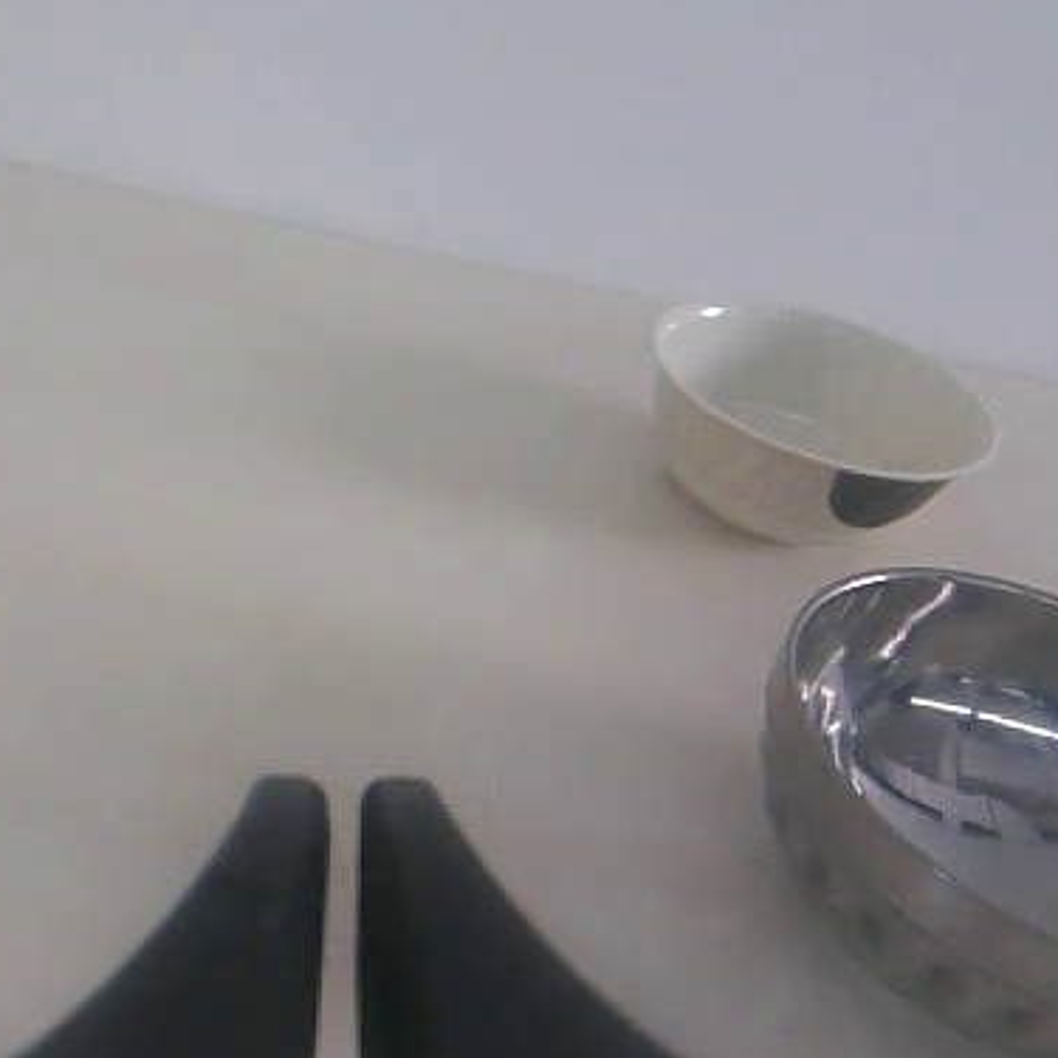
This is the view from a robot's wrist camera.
the white bowl grasp width: 11.6 cm
estimated depth of the white bowl: 54.5 cm
